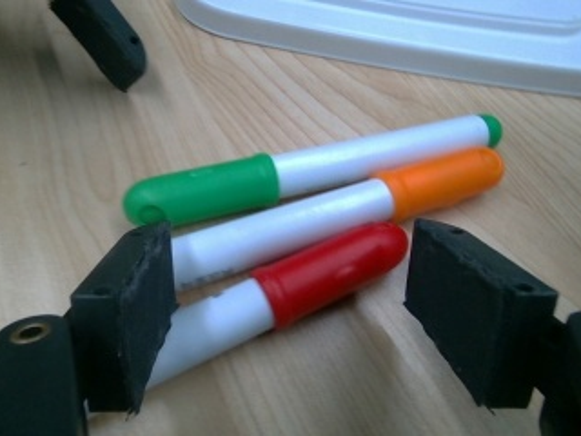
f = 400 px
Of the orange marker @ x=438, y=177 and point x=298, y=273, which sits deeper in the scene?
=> The orange marker @ x=438, y=177.
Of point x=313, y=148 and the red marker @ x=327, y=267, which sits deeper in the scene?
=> Point x=313, y=148.
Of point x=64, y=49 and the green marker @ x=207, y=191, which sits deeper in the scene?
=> Point x=64, y=49.
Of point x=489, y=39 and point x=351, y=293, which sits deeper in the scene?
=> Point x=489, y=39.
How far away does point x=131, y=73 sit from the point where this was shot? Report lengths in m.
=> 0.145 metres.
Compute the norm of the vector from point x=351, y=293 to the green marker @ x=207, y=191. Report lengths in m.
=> 0.053 metres.
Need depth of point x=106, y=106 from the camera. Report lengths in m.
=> 0.152 metres.
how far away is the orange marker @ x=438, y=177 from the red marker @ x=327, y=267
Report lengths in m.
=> 0.051 metres.
